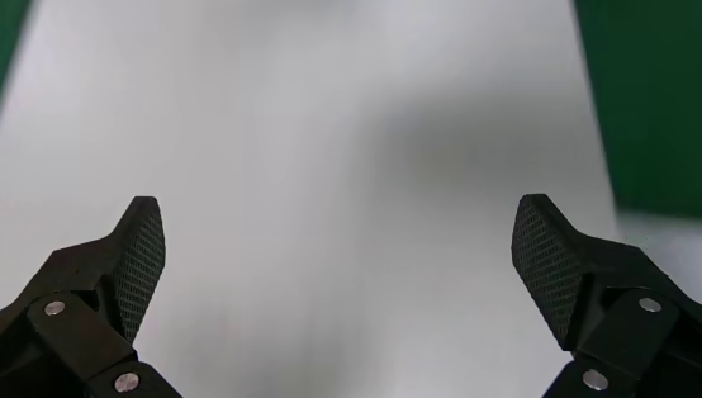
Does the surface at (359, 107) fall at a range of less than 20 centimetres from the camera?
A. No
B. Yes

A. No

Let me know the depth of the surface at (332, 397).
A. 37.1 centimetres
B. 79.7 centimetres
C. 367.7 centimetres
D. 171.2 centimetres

A. 37.1 centimetres

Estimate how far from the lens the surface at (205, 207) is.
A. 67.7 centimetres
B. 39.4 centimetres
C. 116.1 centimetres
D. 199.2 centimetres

B. 39.4 centimetres

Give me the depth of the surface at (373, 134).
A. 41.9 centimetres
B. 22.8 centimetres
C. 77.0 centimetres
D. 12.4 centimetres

A. 41.9 centimetres

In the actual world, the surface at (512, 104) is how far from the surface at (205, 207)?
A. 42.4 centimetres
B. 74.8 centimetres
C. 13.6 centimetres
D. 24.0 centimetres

D. 24.0 centimetres

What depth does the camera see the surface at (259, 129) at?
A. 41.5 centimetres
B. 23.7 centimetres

A. 41.5 centimetres

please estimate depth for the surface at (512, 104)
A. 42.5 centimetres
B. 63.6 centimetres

A. 42.5 centimetres

